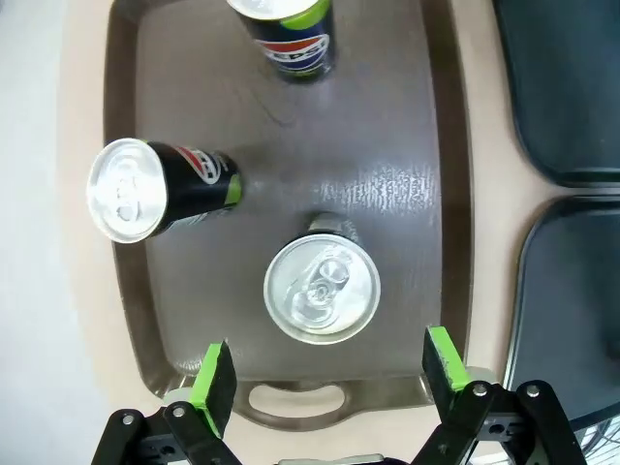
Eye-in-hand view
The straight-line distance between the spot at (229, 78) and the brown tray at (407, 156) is 15.3 centimetres.
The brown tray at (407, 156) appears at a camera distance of 25.3 centimetres.
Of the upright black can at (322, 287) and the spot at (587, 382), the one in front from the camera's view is the upright black can at (322, 287).
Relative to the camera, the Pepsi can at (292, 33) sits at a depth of 15.1 centimetres.
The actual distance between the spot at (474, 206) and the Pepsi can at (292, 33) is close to 16.9 centimetres.
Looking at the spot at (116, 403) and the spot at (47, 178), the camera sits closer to the spot at (47, 178).
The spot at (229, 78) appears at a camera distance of 25.0 centimetres.
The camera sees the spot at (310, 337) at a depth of 15.7 centimetres.
